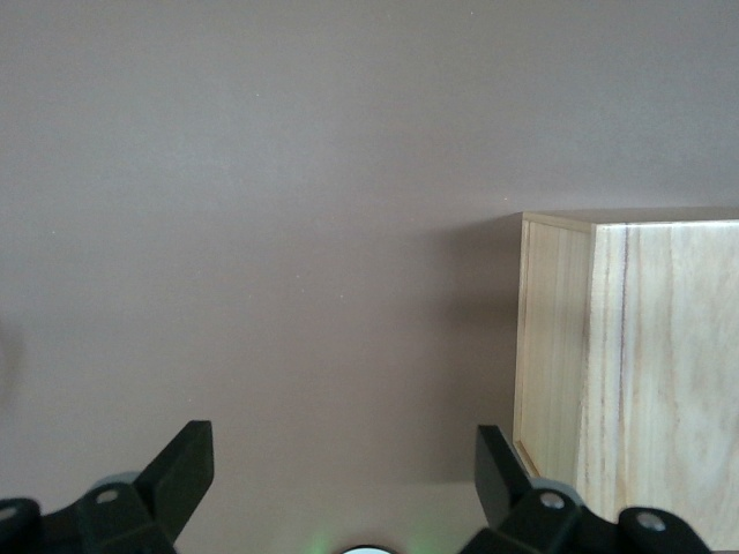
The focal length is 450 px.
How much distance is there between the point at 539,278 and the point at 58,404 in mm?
714

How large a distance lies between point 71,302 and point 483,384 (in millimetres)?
606

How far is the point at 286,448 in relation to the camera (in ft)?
2.218

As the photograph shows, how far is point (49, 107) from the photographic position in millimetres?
584

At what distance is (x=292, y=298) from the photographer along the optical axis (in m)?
0.630

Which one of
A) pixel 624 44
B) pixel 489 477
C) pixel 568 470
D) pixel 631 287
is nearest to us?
pixel 489 477

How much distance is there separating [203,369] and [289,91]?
40.7 centimetres

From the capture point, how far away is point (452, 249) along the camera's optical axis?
61.4 cm

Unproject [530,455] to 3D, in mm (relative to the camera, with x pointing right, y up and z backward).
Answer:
(214, -236, -605)

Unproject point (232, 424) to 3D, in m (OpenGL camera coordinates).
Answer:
(-0.211, -0.214, -0.669)

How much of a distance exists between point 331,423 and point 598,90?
1.918 feet

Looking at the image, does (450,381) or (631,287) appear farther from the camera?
(450,381)

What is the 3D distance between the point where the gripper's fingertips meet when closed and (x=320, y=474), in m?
0.574

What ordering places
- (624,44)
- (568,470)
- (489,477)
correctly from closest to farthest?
(489,477), (568,470), (624,44)

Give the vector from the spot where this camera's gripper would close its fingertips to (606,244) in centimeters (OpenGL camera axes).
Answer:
(21.9, 9.6, -23.4)

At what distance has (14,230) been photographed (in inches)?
24.27

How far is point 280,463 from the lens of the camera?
2.234 ft

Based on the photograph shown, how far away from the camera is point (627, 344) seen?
16.41 inches

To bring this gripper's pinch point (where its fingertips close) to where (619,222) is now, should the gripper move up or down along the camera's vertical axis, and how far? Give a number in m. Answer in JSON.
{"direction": "up", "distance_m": 0.117}

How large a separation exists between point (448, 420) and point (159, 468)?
58.9 centimetres

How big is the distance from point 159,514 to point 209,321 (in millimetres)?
545

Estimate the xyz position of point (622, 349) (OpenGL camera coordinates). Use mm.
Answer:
(235, -63, -418)

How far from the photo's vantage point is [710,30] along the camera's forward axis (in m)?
0.556

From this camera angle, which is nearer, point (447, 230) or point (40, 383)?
point (447, 230)

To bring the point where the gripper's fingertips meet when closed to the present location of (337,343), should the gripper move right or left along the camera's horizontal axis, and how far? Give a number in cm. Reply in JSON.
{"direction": "left", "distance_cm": 4.0}

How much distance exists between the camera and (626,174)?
23.27 inches

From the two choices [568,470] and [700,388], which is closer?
[700,388]
